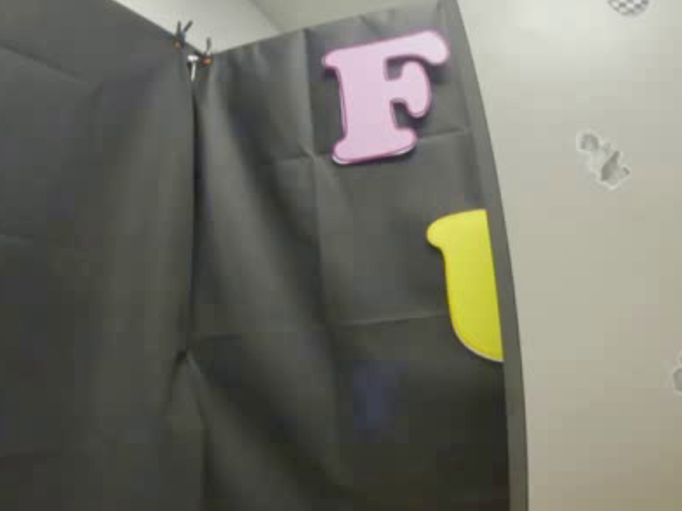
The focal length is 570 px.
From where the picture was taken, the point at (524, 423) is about 0.49m away.
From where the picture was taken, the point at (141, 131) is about 1.16m away.
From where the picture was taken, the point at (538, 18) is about 0.54m away.
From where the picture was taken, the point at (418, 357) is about 1.08m away.
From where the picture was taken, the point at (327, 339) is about 1.14m away.
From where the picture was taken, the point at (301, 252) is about 1.21m away.
